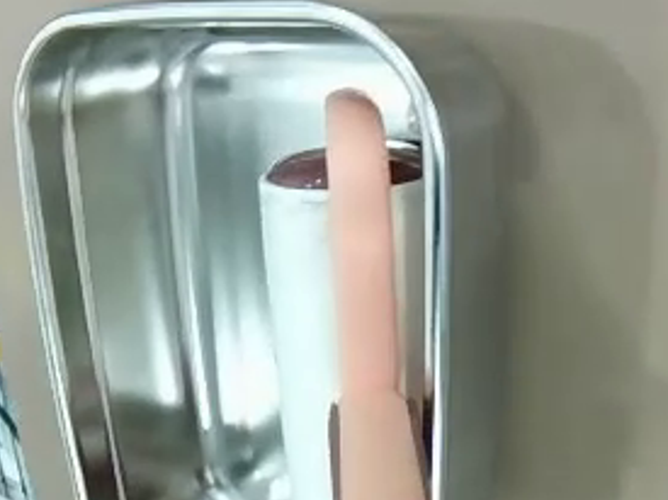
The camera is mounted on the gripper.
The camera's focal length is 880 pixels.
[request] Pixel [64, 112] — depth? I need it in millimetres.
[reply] 234
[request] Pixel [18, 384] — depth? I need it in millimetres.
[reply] 371
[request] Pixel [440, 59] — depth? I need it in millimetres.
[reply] 180
